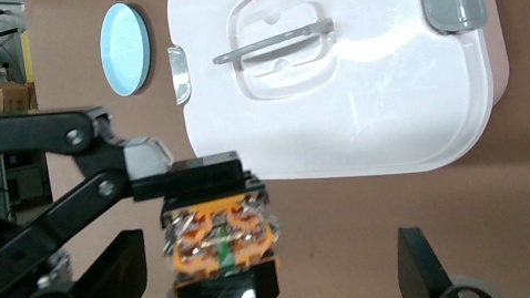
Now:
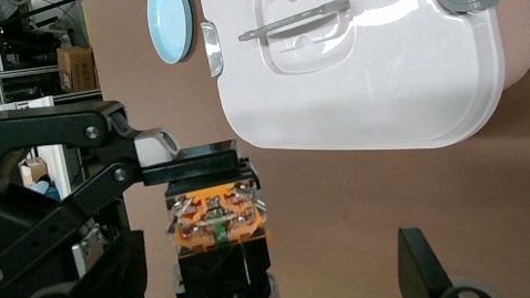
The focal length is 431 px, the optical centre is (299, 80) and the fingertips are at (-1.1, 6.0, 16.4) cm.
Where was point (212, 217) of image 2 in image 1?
[217, 236]
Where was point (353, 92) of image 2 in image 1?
[335, 116]
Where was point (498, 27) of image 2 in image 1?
[486, 47]
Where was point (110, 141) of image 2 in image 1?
[94, 148]
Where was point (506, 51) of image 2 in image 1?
[489, 73]
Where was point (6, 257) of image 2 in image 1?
out of view
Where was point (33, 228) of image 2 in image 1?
out of view
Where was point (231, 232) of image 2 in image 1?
[239, 253]
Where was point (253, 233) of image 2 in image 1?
[263, 254]
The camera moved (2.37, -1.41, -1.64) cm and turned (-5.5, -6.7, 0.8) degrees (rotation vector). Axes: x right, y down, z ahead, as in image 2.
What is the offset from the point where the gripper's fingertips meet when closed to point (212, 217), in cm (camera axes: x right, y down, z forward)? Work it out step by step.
Same point in image 1: (217, 236)
Lens distortion: small
Without the rotation = (217, 236) rotated by (5.5, 6.7, -0.8) degrees = (272, 189)
Parallax in x = 272 - 212 = 60 px
Pixels from centre = 272 - 299 = -27 px
Depth = (focal length × move right - pixels from centre × move ahead) / parallax = (431 × 2.37 - (-27) × (-1.64)) / 60 = (1021.47 - 44.28) / 60 = 977.19 / 60 = 16.3 cm
Right of the camera = (x - centre x) × depth / focal length = (212 - 299) × 16.3 / 431 = -3.3 cm
Down from the camera = (y - centre y) × depth / focal length = (217 - 80) × 16.3 / 431 = 5.2 cm
From the fingertips = (right, down, depth) - fingertips = (-3.3, 5.2, 16.3) - (-1.1, 6.0, 16.4) = (-2.2, -0.8, -0.1) cm
Between the fingers? maybe
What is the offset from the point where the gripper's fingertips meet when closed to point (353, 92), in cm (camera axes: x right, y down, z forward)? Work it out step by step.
Same point in image 1: (335, 116)
Lens distortion: small
Without the rotation = (335, 116) rotated by (5.5, 6.7, -0.8) degrees = (387, 74)
Parallax in x = 387 - 353 = 34 px
Pixels from centre = 387 - 299 = 88 px
Depth = (focal length × move right - pixels from centre × move ahead) / parallax = (431 × 2.37 - 88 × (-1.64)) / 34 = (1021.47 - (-144.32)) / 34 = 1165.79 / 34 = 34.3 cm
Right of the camera = (x - centre x) × depth / focal length = (353 - 299) × 34.3 / 431 = 4.3 cm
Down from the camera = (y - centre y) × depth / focal length = (92 - 80) × 34.3 / 431 = 1.0 cm
From the fingertips = (right, down, depth) - fingertips = (4.3, 1.0, 34.3) - (-1.1, 6.0, 16.4) = (5.4, -5.0, 17.9) cm
Between the fingers? no
